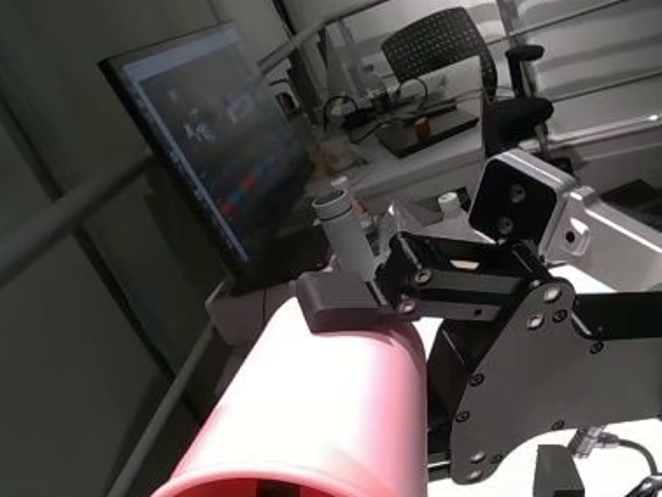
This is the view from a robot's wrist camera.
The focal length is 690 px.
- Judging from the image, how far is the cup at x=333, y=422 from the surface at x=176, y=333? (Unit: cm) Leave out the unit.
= 152
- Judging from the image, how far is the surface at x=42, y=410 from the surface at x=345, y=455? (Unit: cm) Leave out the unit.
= 115
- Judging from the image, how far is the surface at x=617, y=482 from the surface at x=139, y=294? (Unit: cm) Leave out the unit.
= 123
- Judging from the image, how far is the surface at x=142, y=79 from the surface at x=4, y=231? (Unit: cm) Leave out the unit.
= 42
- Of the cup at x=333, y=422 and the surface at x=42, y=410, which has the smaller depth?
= cup at x=333, y=422
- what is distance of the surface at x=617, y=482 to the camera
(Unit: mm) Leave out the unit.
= 462
